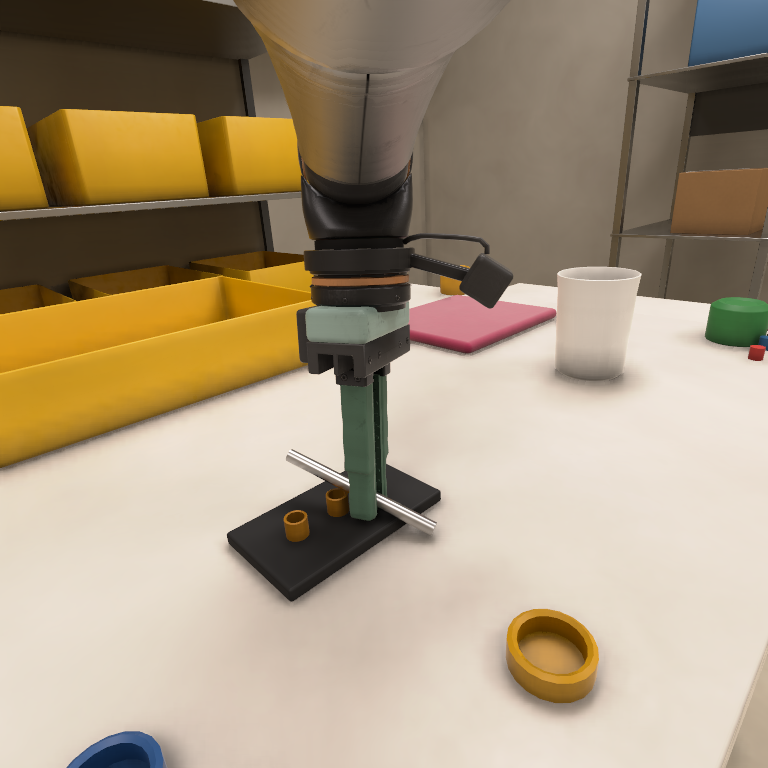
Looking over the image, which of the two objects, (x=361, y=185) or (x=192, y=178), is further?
(x=192, y=178)

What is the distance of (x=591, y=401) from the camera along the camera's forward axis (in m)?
0.539

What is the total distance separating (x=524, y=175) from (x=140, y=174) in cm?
254.7

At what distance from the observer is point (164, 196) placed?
1397 mm

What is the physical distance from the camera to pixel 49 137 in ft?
4.358

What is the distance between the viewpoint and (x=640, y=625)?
0.893 feet

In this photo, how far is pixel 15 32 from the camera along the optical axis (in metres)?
1.464

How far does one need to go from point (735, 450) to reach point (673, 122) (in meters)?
2.791

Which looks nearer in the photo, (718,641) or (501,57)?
(718,641)

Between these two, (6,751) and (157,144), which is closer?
(6,751)

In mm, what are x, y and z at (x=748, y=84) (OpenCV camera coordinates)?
(1548, -1272, 2118)

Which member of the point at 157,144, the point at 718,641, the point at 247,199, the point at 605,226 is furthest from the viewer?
the point at 605,226

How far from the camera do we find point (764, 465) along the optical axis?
1.338 feet

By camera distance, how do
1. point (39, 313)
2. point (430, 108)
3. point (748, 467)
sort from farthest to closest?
point (430, 108) → point (39, 313) → point (748, 467)

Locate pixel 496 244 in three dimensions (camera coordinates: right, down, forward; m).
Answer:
(0.790, -0.979, 3.502)

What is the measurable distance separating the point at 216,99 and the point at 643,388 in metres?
1.957

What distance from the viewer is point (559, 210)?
310.7 cm

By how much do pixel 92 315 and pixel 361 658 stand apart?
72.2 centimetres

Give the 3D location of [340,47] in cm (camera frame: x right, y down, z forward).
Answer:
(-0.9, -6.8, 10.1)

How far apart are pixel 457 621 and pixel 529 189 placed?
335.8 cm

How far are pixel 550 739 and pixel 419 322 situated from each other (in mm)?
643

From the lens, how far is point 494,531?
351mm

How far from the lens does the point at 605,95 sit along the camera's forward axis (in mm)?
2733
